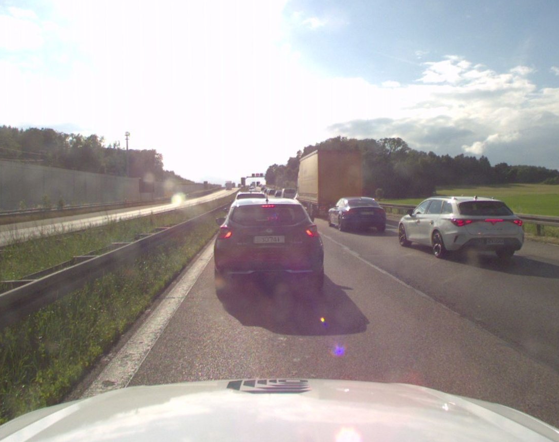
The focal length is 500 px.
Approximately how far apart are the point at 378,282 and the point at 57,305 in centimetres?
504

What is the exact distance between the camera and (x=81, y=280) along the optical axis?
19.5 feet

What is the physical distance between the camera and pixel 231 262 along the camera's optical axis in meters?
7.52

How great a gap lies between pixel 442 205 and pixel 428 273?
3.31 m

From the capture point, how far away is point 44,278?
6.02 meters

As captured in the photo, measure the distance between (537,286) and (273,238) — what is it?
4.28 meters

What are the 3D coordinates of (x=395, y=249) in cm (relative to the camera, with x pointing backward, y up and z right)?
(-1360, -73, 310)

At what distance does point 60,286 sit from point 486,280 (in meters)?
6.83

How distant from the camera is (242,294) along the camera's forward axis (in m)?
7.57

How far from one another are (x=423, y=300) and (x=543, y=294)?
182 cm

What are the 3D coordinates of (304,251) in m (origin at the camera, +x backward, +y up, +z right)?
(-7.67, -0.45, 0.36)

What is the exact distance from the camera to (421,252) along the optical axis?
12.8 meters

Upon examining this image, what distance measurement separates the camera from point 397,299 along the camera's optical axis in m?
7.24

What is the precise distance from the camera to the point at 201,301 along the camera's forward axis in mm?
7538

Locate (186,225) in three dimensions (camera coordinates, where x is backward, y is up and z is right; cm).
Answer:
(-1579, -11, -300)

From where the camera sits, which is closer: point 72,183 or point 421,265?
point 421,265

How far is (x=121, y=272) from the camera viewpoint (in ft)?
25.0

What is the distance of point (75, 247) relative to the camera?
8.56 m

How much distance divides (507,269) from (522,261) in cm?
145

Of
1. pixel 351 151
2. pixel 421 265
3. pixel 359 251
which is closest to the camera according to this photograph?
pixel 421 265

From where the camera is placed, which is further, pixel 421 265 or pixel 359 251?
pixel 359 251

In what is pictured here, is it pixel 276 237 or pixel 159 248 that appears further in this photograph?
pixel 159 248

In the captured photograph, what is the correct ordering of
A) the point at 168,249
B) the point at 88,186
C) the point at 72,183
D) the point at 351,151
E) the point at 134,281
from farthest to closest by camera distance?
the point at 88,186, the point at 72,183, the point at 351,151, the point at 168,249, the point at 134,281
